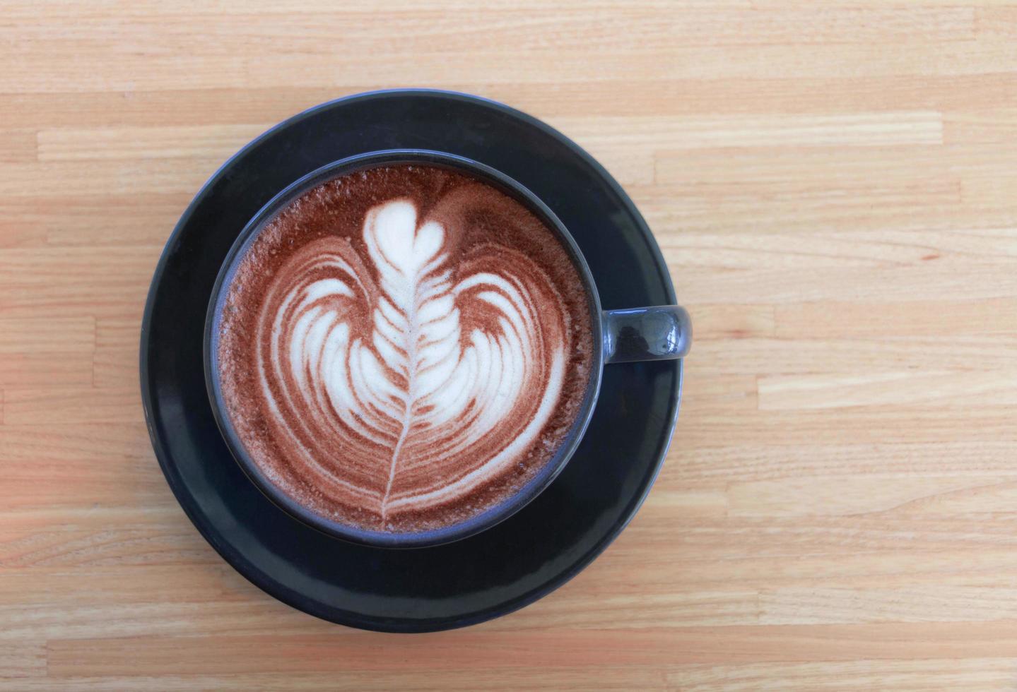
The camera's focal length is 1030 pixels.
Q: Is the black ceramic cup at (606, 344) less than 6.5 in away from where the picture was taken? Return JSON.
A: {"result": false}
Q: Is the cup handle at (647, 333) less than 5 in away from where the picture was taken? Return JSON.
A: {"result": false}
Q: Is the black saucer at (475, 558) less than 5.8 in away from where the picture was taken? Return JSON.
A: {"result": false}
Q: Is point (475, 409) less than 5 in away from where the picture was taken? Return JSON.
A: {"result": false}
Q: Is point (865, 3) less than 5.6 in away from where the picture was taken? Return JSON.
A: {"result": false}
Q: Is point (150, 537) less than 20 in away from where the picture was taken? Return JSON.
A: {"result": true}
